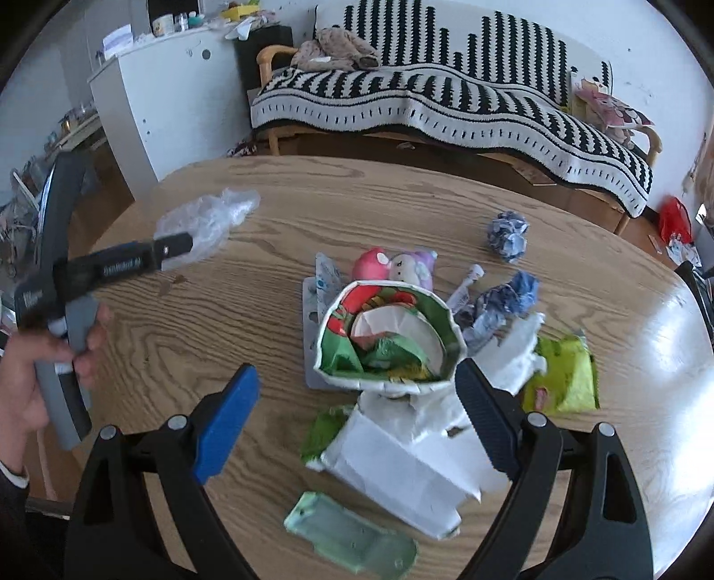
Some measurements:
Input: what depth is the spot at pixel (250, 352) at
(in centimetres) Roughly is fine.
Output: About 21 centimetres.
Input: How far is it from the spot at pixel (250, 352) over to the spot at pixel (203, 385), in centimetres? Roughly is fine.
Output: About 5 centimetres.
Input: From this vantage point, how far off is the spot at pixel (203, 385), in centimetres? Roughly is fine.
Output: About 19 centimetres.
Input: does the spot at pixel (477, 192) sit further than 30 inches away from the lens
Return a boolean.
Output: False
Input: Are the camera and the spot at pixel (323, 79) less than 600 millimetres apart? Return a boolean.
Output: False
